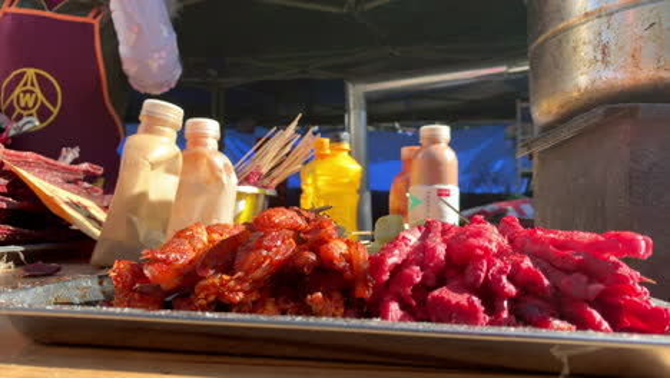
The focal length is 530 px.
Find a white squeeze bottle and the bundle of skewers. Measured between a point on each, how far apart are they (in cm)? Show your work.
White squeeze bottle: at (143, 186), depth ~ 56.5 cm
Bundle of skewers: at (275, 156), depth ~ 78.0 cm
Offset across the image ~ 12.5 cm
Depth offset = 78.0 - 56.5 = 21.5 cm
Distance = sqrt(offset across the image**2 + depth offset**2) = sqrt(12.5**2 + 21.5**2) = 24.9 cm
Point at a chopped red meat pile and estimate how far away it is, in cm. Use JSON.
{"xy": [251, 268], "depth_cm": 34.8}
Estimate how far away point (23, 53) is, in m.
1.03
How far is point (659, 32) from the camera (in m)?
0.53
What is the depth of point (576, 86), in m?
0.59
